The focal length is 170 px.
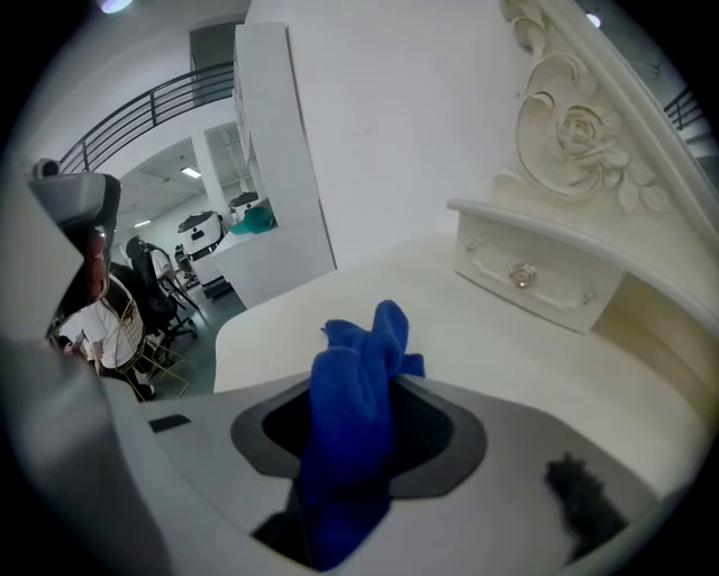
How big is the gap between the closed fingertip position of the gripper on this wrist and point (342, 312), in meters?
0.081

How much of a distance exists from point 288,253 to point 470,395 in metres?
0.936

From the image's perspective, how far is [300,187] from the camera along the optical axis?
735 millimetres

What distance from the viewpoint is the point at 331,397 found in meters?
0.071

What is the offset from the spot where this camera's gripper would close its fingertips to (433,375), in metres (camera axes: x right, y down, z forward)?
(0.059, 0.008, 0.002)

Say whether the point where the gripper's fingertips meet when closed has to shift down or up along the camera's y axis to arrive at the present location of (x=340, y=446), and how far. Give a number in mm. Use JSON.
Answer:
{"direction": "down", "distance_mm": 21}

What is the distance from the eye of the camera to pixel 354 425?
6.7cm

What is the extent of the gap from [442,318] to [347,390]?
11.4 cm

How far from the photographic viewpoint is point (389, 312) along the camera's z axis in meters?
0.121

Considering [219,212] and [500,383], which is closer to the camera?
[500,383]

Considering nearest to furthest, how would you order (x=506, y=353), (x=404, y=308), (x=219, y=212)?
(x=506, y=353) < (x=404, y=308) < (x=219, y=212)

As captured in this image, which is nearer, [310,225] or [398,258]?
[398,258]

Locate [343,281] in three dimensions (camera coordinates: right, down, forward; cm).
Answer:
(-2.5, -1.1, 23.2)

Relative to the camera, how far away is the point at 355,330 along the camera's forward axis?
10.9 centimetres

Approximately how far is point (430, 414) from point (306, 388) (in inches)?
2.41

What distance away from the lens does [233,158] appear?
2.582 m

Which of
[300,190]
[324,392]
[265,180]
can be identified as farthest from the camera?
[300,190]

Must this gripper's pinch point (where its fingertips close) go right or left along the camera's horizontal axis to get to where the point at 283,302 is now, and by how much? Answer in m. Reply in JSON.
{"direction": "left", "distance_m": 0.097}

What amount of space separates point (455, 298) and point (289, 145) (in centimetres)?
92.2

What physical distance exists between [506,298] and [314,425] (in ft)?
0.644

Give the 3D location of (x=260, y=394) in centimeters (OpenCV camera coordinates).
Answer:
(-4.8, 4.9, 6.6)

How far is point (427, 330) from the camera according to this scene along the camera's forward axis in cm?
14.2

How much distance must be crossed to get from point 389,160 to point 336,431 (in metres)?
0.503

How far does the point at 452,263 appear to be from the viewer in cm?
22.3

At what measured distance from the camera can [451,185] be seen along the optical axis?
27.6cm

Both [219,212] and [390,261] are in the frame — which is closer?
[390,261]

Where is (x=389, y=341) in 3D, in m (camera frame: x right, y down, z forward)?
(0.017, 0.032, 0.100)
